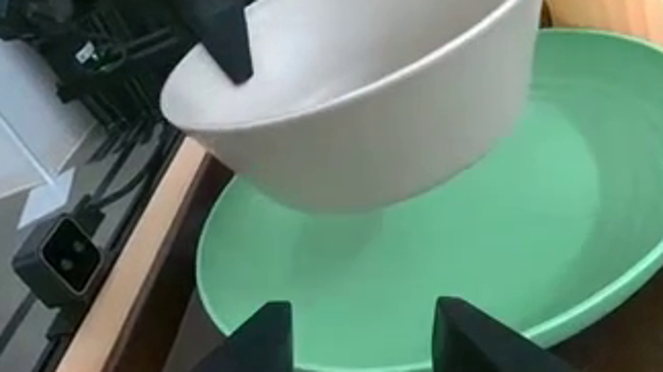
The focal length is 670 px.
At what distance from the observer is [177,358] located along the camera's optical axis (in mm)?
351

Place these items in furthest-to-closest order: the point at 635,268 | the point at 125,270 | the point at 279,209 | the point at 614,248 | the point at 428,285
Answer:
1. the point at 125,270
2. the point at 279,209
3. the point at 428,285
4. the point at 614,248
5. the point at 635,268

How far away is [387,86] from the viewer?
0.219m

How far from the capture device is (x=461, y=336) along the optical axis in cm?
8.7

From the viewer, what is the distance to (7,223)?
2.895 metres

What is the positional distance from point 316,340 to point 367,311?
2.9cm

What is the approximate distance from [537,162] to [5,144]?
3128 millimetres

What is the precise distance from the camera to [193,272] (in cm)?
41.3

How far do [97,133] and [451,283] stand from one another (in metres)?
3.302

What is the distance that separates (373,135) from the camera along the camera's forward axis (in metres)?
0.234

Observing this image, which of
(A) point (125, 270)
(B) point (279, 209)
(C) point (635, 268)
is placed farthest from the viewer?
(A) point (125, 270)

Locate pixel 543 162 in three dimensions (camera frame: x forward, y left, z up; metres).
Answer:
(0.353, -0.110, 0.012)

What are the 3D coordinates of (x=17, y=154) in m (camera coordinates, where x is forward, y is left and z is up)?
(3.052, 1.487, 0.150)

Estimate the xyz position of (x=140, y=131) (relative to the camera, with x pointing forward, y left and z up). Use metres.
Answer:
(3.170, 0.928, 0.261)

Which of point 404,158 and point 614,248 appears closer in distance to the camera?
point 404,158

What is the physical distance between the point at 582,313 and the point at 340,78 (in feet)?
0.626

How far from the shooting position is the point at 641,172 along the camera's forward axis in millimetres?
305

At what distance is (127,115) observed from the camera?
3268 mm

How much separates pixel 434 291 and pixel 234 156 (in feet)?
0.386

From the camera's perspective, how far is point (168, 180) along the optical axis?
54.2 cm

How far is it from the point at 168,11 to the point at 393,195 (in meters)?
0.165

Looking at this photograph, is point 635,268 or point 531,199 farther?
point 531,199

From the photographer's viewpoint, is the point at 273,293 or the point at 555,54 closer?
the point at 273,293
